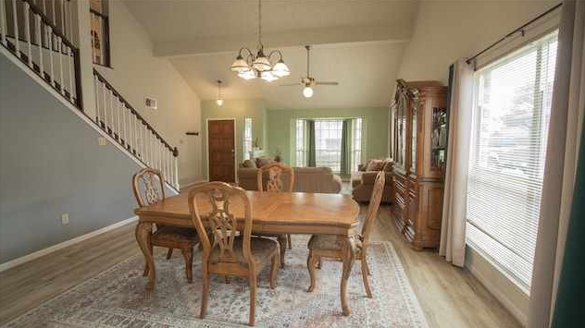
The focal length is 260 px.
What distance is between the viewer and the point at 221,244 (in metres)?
1.87

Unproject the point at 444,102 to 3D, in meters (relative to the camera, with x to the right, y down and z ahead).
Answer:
(1.78, -0.72, 3.08)

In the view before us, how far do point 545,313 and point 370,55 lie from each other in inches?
237

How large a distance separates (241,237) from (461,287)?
2005 mm

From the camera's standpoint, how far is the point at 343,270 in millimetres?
1944

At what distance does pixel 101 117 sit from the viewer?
4.77m

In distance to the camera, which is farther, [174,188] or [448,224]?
[174,188]

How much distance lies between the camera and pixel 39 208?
9.73 feet

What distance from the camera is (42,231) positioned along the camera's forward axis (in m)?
3.00

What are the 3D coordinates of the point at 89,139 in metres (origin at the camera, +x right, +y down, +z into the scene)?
(-2.71, -0.32, 3.50)

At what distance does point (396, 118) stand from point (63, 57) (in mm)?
5460

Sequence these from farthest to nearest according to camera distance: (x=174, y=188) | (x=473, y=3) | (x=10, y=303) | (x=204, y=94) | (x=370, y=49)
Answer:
(x=204, y=94)
(x=370, y=49)
(x=174, y=188)
(x=473, y=3)
(x=10, y=303)

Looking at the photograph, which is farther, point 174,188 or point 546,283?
point 174,188

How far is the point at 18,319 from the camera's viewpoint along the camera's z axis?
6.28ft

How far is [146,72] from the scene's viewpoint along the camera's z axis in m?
6.20

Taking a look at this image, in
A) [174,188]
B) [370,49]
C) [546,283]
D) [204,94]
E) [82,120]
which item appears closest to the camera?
[546,283]

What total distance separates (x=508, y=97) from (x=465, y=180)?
87 centimetres

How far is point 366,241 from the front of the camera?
2.17 m

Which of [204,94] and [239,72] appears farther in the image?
[204,94]

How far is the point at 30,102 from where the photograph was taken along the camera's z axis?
284 centimetres

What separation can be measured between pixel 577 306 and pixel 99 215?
186 inches

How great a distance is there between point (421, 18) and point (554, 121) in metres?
3.97

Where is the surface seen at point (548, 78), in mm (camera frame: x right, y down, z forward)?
(1701, -571, 1752)
